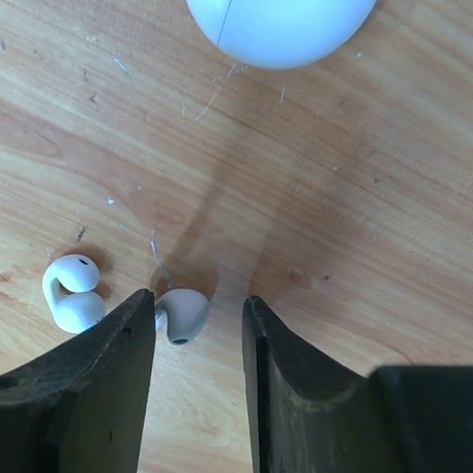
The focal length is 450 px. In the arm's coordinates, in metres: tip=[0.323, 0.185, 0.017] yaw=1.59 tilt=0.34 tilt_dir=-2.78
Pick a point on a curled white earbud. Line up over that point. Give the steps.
Curled white earbud: pixel (181, 305)
Going straight down, the gripper lands at: (197, 299)
Error right in the picture ≈ -0.004 m
Error up in the picture ≈ 0.000 m
Picture right, in the arm's axes = (cos(yaw), sin(yaw)) = (cos(1.59), sin(1.59)) = (-0.019, 1.000)
Picture up, in the arm's axes = (-sin(yaw), cos(yaw)) = (-1.000, -0.019)
Move = error right · picture right + error up · picture up = -0.004 · (-0.019, 1.000) + 0.000 · (-1.000, -0.019) = (0.000, -0.004) m
Target = tip + move = (0.323, 0.185) + (0.000, -0.004) = (0.323, 0.181) m
Length of the move = √(0.000² + (-0.004)²) = 0.004 m
Lined up before the move (within 0.02 m)? 0.004 < 0.02, so yes
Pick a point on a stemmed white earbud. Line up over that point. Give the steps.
Stemmed white earbud: pixel (71, 274)
Going straight down, the gripper lands at: (197, 299)
Error right in the picture ≈ -0.039 m
Error up in the picture ≈ 0.012 m
Picture right, in the arm's axes = (cos(yaw), sin(yaw)) = (cos(1.59), sin(1.59)) = (-0.019, 1.000)
Picture up, in the arm's axes = (-sin(yaw), cos(yaw)) = (-1.000, -0.019)
Move = error right · picture right + error up · picture up = -0.039 · (-0.019, 1.000) + 0.012 · (-1.000, -0.019) = (-0.011, -0.039) m
Target = tip + move = (0.323, 0.185) + (-0.011, -0.039) = (0.312, 0.146) m
Length of the move = √((-0.011)² + (-0.039)²) = 0.041 m
Lined up before the move (within 0.02 m)? 0.041 ≥ 0.02, so no
